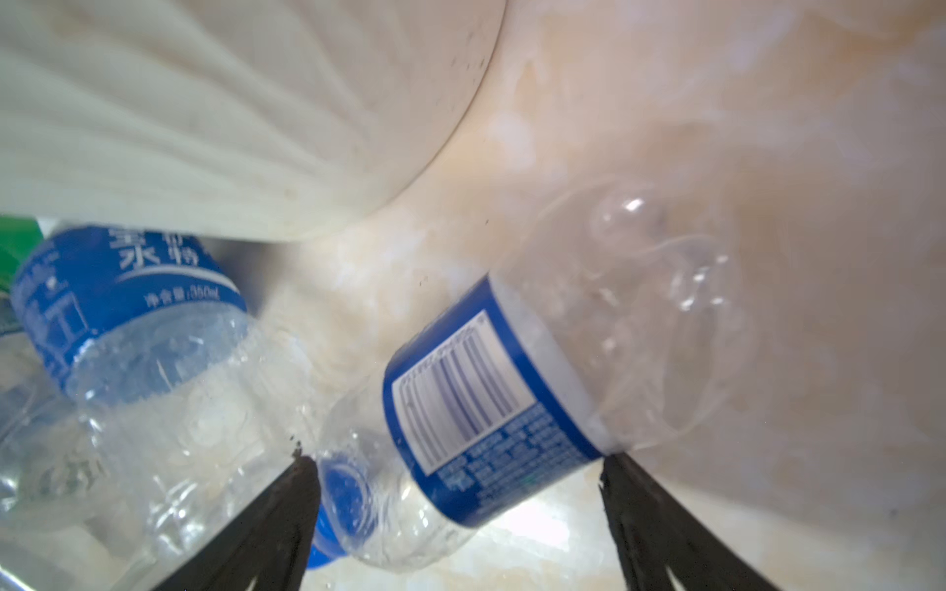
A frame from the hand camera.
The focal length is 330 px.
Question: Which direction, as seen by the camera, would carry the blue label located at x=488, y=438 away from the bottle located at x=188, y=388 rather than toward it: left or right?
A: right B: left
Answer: A

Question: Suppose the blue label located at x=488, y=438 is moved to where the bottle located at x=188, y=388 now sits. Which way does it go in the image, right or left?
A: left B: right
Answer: A

